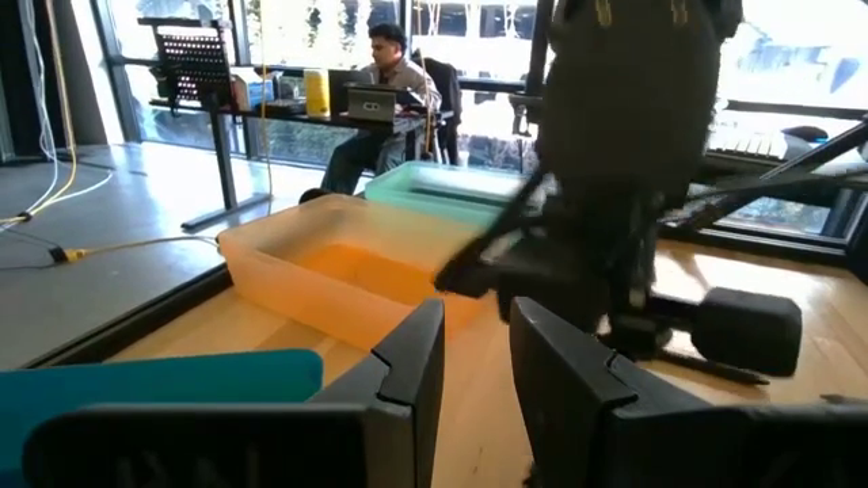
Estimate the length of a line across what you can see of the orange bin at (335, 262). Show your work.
Physical size: about 23.9 cm
Opposite edges: (218, 238), (435, 291)
Size in pixels = sqrt((435 - 218)^2 + (291 - 238)^2) = 223 px
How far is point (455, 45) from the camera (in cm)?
312.2
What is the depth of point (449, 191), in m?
0.780
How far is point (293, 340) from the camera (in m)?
0.412
